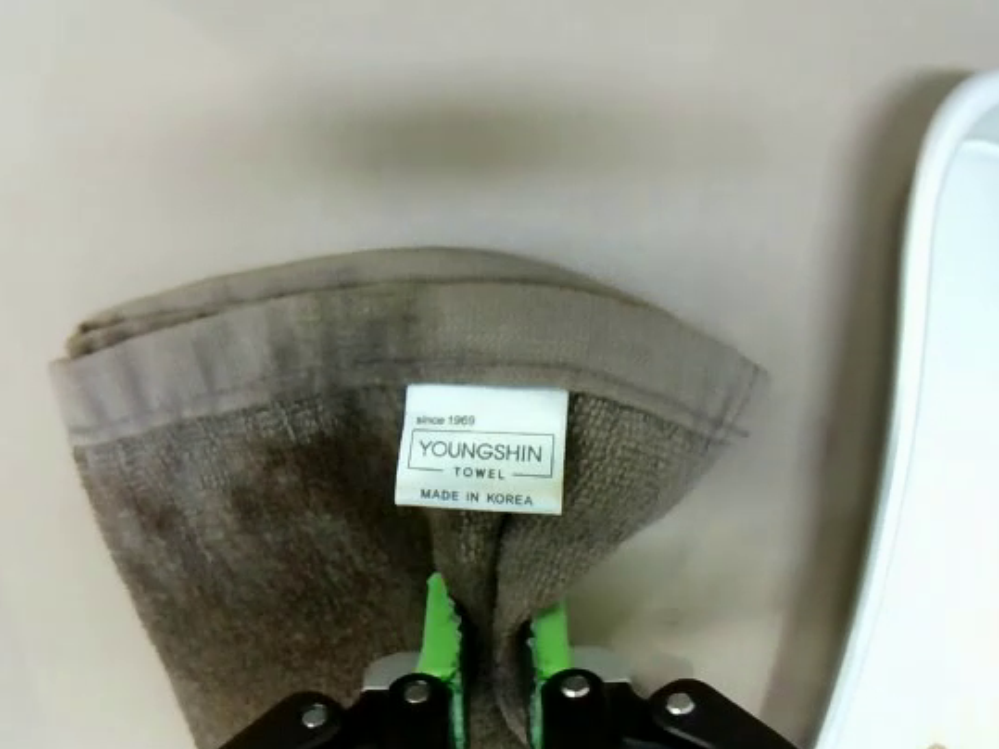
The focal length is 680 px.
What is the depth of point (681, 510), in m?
0.161
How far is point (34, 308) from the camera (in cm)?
14.4
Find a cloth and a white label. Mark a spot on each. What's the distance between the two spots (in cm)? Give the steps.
Cloth: at (234, 405), depth ≈ 13.3 cm
White label: at (480, 447), depth ≈ 12.9 cm
Difference in the image plane ≈ 5.1 cm
Depth difference = 13.3 − 12.9 = 0.4 cm
Straight-line distance = √(difference in the image plane² + depth difference²) = √(5.1² + 0.4²) = 5.1 cm
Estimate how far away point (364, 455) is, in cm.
13.7
